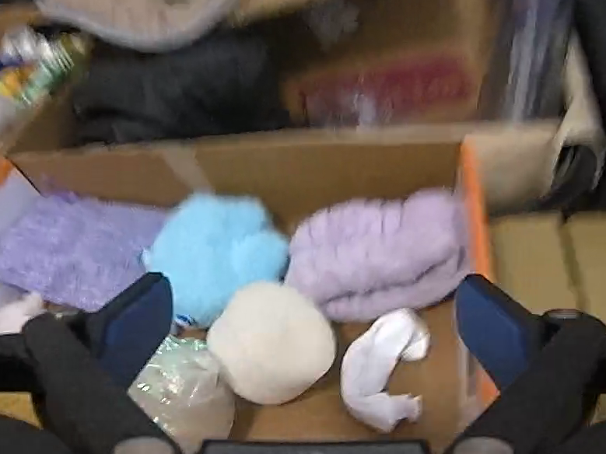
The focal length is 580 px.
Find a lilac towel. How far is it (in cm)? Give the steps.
Location: (363, 258)
Edge pixels: (366, 200), (383, 313)
Apparent size = √((383 − 366)² + (313 − 200)²) = 114 px
True size ≈ 6.4 cm
Distance from the camera = focal length × true size ÷ apparent size = 580 × 6.4 ÷ 114 = 32.6 cm
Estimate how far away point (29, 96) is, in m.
0.469
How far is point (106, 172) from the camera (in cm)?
37.5
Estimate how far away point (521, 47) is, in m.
0.436
